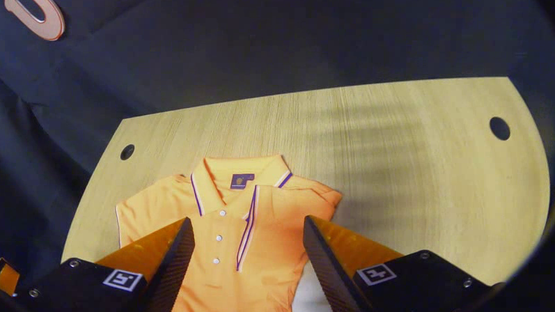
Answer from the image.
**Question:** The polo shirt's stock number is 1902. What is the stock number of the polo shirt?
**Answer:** 1902

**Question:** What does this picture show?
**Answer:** An orange polo shirt with striped trim lies on a light wooden table, with the two black and orange fingers of a gripper reaching in from the bottom edge.

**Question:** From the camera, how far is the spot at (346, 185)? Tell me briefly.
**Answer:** Somewhere near 29.4 centimeters.

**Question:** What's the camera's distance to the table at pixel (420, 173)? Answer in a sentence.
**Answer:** The camera is 25.8 centimeters from the table at pixel (420, 173).

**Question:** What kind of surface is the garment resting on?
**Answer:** It is resting on a light wood-grain tabletop.

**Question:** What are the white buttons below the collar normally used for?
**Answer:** They are used to fasten the neck opening.

